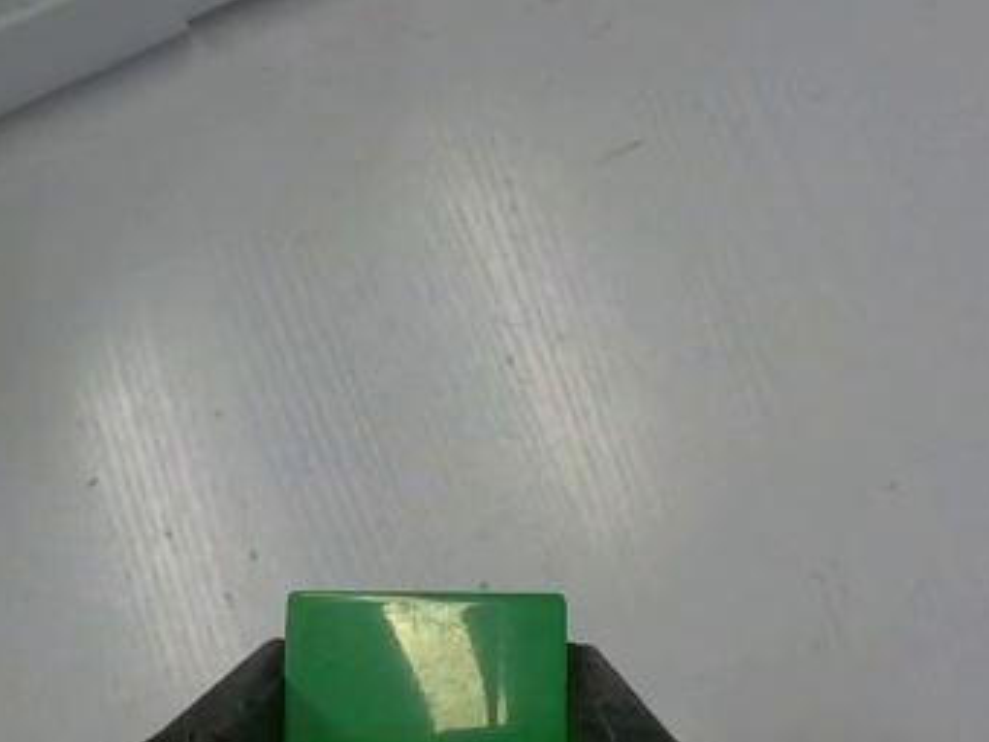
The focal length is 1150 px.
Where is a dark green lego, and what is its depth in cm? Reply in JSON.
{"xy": [423, 673], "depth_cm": 12.8}
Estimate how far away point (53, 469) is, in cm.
40.2
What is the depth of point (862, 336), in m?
0.385
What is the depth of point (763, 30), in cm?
40.3
